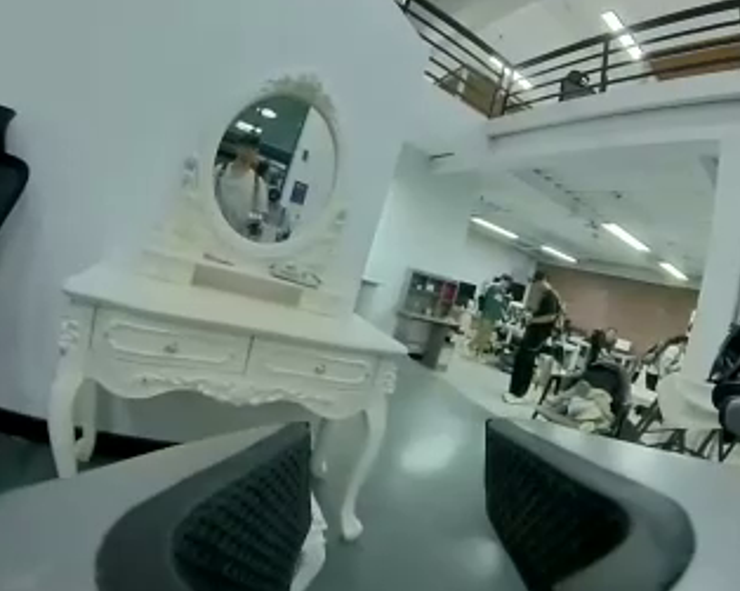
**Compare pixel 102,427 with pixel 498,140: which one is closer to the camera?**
pixel 102,427

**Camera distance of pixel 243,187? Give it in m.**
approx. 1.19 m

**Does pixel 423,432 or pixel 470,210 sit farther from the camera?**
pixel 470,210

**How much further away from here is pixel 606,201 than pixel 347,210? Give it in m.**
approx. 2.53 m

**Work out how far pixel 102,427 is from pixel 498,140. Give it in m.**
approx. 3.79 m

